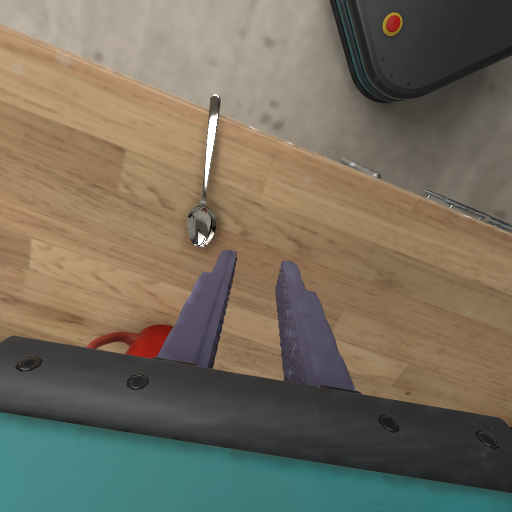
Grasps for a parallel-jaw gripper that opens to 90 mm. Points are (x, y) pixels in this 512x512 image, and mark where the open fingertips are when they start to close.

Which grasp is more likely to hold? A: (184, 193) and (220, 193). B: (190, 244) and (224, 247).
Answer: A

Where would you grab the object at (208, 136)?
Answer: [[191, 187], [222, 189]]

